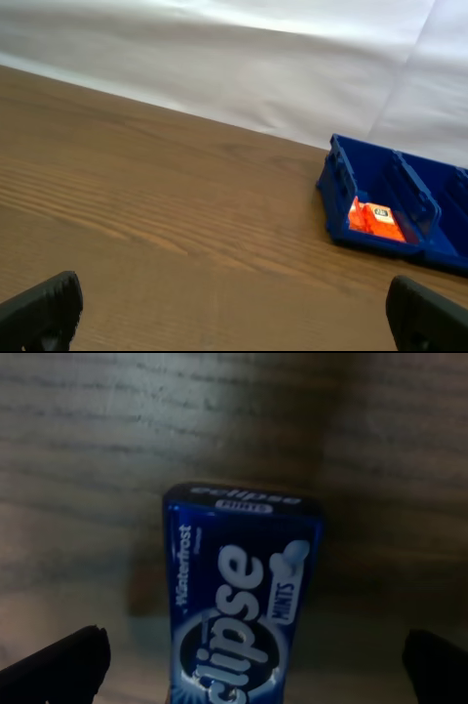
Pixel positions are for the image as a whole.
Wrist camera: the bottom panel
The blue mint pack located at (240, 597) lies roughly 2.4 cm from the fingertips.
